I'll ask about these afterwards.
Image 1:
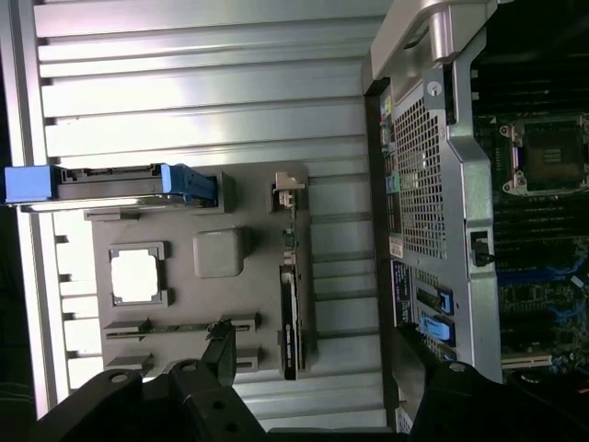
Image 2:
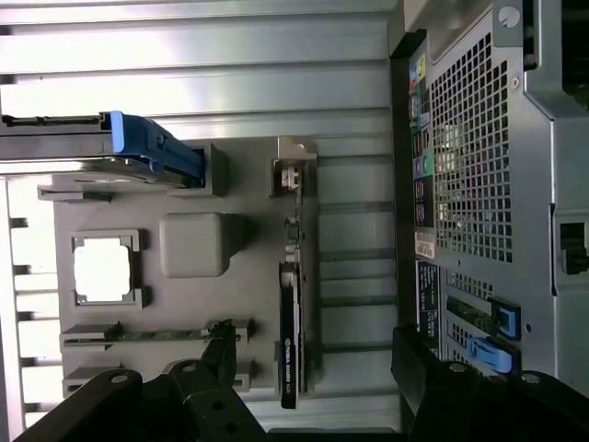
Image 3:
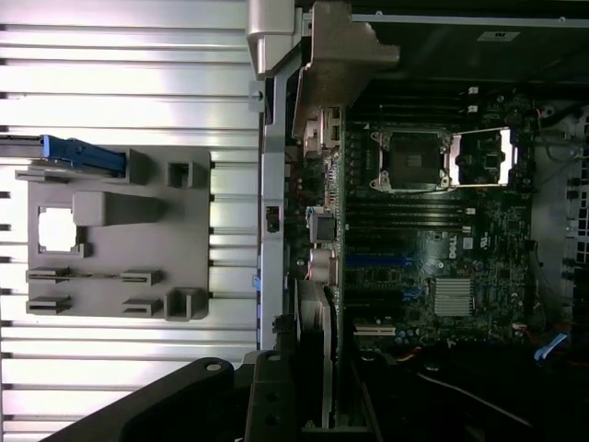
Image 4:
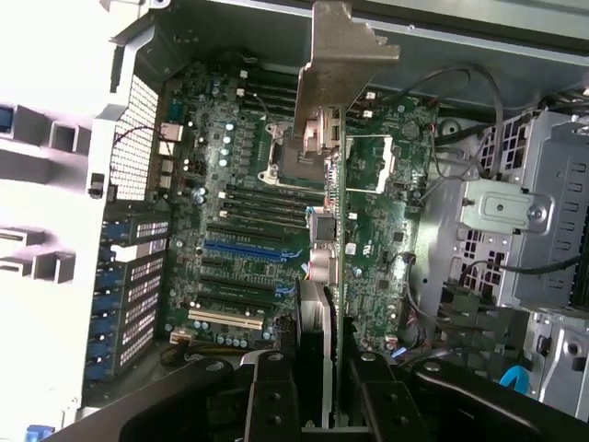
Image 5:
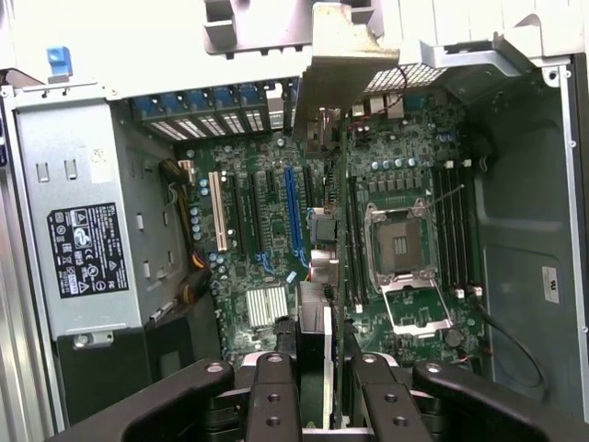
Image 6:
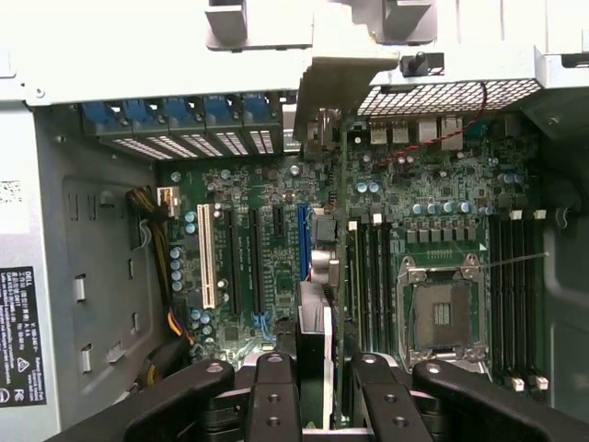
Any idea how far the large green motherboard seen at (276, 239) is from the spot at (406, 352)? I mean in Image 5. The 3D distance between the large green motherboard seen at (276, 239) and the spot at (406, 352) comes to 200 millimeters.
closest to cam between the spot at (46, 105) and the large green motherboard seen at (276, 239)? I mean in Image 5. For the spot at (46, 105) versus the large green motherboard seen at (276, 239), closer to the camera is the spot at (46, 105).
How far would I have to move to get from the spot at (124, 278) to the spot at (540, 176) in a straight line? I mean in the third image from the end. The spot at (540, 176) lies at a distance from the spot at (124, 278) of about 399 millimeters.
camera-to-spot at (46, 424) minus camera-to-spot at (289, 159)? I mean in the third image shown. The additional distance from the camera to the spot at (46, 424), beyond the spot at (289, 159), is 66 millimeters.
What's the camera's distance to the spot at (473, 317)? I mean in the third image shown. Along the camera's viewing axis, the spot at (473, 317) is 430 millimeters out.
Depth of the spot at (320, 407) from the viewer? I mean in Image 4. The spot at (320, 407) lies at roughly 118 millimeters from the camera.
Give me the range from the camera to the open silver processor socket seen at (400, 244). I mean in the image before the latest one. Relative to the camera, the open silver processor socket seen at (400, 244) sits at a depth of 409 millimeters.
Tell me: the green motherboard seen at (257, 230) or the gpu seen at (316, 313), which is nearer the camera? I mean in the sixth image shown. Measured from the camera, the closer of the green motherboard seen at (257, 230) and the gpu seen at (316, 313) is the gpu.
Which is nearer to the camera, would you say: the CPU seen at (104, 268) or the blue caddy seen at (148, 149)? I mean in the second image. Checking the CPU seen at (104, 268) against the blue caddy seen at (148, 149), the one with less depth is the blue caddy.
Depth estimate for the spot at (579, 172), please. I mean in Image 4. The distance between the lens and the spot at (579, 172) is 347 millimeters.
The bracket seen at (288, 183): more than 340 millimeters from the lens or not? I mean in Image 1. No
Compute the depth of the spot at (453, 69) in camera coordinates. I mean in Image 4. Along the camera's viewing axis, the spot at (453, 69) is 325 millimeters out.
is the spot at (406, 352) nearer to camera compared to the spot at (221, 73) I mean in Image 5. No
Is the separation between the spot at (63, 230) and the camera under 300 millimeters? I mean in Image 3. No
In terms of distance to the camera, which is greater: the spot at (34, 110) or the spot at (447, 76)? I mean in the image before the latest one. Between the spot at (34, 110) and the spot at (447, 76), the more distant from the lens is the spot at (447, 76).
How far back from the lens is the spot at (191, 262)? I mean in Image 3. The camera's distance to the spot at (191, 262) comes out to 440 millimeters.
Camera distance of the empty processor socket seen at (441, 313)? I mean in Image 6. From where the picture was taken, the empty processor socket seen at (441, 313) is about 312 millimeters away.
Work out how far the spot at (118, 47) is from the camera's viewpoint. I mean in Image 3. The spot at (118, 47) sits 433 millimeters from the camera.
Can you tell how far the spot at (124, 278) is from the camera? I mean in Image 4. The estimated depth of the spot at (124, 278) from the camera is 316 millimeters.
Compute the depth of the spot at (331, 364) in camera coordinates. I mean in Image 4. The distance from the camera to the spot at (331, 364) is 120 millimeters.
